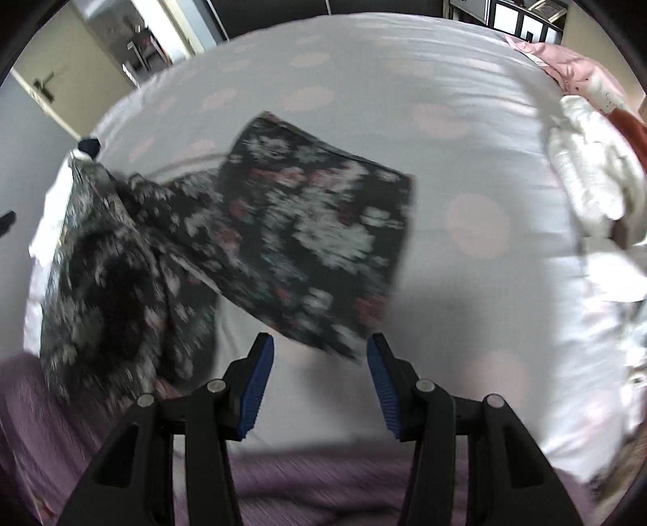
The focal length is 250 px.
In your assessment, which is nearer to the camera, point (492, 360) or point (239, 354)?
point (492, 360)

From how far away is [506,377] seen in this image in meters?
0.153

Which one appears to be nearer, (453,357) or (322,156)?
(453,357)

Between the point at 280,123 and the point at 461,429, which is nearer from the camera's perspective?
the point at 461,429

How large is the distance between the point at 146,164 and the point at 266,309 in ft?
1.177

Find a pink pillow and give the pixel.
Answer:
(574,69)

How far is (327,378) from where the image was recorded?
18.1 cm

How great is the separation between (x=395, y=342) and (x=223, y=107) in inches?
16.39

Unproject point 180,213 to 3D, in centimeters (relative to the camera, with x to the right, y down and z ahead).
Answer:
(-16.3, -6.8, 24.9)

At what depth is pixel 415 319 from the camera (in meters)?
0.182

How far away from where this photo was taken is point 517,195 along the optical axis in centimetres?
19.3

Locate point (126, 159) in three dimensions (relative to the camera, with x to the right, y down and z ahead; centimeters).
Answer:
(-40.2, -23.2, 35.5)

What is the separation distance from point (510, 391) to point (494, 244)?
132 mm

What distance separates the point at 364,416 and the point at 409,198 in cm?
19.2

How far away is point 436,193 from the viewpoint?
210 millimetres

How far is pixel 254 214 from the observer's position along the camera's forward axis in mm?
233

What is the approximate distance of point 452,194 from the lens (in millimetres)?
207

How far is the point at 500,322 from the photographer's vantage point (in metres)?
0.167
